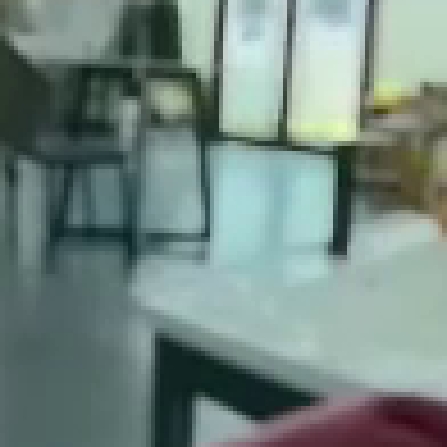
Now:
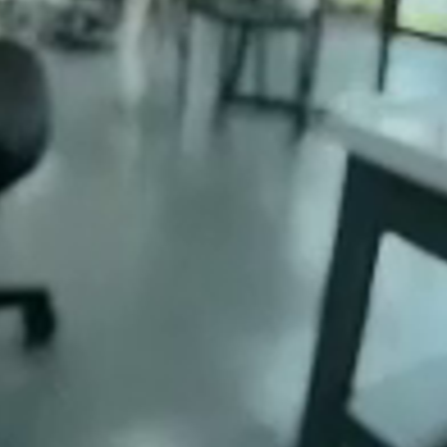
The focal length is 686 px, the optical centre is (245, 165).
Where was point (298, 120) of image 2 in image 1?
[129, 247]
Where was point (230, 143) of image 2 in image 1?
[64, 277]
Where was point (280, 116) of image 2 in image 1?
[111, 244]
